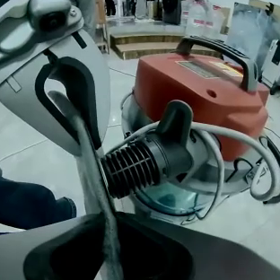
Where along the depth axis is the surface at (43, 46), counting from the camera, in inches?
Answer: 2.9 in
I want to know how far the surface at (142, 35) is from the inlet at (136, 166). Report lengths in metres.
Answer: 1.991 m
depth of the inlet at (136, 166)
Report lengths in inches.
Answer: 5.0 in
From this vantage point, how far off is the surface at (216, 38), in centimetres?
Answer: 189.5 cm
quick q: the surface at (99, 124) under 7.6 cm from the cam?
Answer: no
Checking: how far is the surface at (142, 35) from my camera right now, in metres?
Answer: 1.547 m
